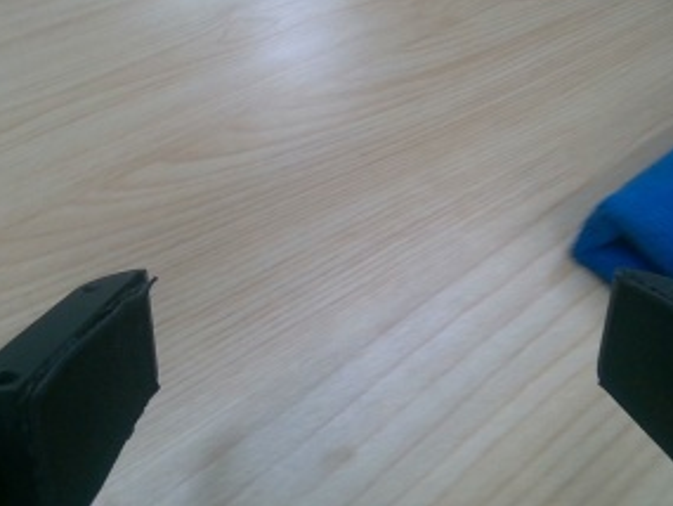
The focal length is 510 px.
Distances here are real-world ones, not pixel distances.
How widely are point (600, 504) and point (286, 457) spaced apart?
8.6 cm

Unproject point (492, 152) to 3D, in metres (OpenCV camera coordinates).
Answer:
(0.062, -0.040, 0.207)

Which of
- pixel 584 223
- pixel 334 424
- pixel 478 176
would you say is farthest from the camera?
pixel 478 176

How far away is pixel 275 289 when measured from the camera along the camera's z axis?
0.546 ft

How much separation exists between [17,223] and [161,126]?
64 mm

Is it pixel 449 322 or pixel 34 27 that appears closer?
pixel 449 322

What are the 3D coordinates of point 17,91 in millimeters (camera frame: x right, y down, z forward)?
(-131, -67, 207)

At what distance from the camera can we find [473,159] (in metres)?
0.204

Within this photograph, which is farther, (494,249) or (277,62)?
(277,62)

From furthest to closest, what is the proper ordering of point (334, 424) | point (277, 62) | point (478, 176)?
point (277, 62), point (478, 176), point (334, 424)

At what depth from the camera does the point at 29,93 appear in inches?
8.12

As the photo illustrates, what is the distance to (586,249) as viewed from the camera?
177mm

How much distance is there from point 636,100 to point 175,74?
20.2 cm

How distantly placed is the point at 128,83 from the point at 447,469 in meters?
0.190

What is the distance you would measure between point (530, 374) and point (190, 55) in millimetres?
189

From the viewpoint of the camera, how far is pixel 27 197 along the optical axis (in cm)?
17.9

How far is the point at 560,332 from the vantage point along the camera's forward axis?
0.543 feet

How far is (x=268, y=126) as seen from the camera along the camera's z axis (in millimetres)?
206

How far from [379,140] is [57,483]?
6.69 inches

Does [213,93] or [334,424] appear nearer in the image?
[334,424]

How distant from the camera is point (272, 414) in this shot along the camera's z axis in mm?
145

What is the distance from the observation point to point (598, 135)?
0.216m

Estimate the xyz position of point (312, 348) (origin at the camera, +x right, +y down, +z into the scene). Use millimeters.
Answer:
(-7, 29, 156)
